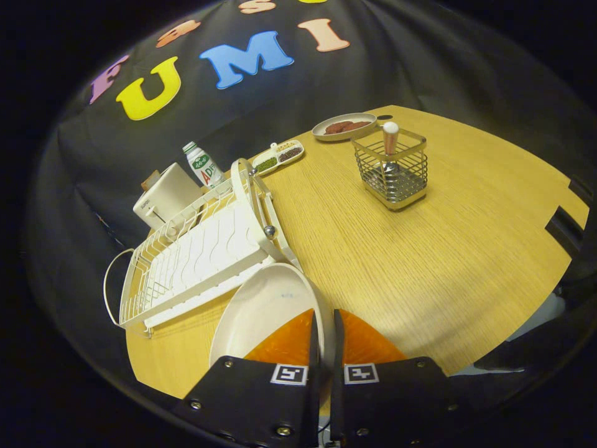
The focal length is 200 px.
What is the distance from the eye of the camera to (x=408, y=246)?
0.206m

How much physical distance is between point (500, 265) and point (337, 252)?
0.199m

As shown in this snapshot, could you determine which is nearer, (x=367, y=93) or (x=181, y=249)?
(x=181, y=249)

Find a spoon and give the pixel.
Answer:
(390, 138)

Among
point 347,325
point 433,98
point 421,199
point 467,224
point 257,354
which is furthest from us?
point 433,98

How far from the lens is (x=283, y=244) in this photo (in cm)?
27.0

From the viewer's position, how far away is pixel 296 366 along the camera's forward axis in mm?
64

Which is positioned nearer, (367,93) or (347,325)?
(347,325)

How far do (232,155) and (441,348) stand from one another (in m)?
0.882

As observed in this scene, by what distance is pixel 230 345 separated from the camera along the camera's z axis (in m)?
0.190

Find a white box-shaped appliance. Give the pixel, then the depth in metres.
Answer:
(165, 196), 0.393 metres

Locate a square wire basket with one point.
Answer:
[393,168]

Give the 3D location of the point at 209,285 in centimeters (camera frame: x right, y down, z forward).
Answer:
(-10.9, 8.1, 21.6)

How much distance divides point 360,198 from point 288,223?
124 mm

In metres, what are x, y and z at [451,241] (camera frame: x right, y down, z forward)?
(0.171, 0.021, 0.182)

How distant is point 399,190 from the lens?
0.236 metres

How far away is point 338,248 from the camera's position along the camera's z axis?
25.1 centimetres

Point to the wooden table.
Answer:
(423,261)

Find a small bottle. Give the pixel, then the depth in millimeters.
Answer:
(204, 166), 437 millimeters

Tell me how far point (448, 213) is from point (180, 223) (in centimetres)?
51.2

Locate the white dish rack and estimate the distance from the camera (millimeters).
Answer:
[201, 261], 344 millimeters

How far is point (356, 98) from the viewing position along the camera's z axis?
71.0 cm

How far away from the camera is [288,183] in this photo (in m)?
0.426
